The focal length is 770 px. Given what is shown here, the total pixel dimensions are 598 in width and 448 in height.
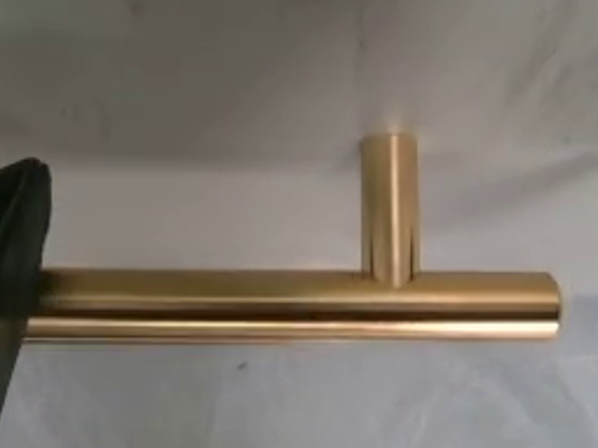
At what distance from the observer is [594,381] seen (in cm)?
56.1

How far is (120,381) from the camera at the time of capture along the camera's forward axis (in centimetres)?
52.8

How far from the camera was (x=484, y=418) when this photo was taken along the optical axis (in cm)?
54.6

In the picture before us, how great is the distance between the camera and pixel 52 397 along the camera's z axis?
52.1 cm

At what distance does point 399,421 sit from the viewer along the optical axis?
0.54m

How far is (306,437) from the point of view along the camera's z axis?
53.2cm

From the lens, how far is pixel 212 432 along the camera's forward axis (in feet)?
1.73

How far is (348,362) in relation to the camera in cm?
54.7
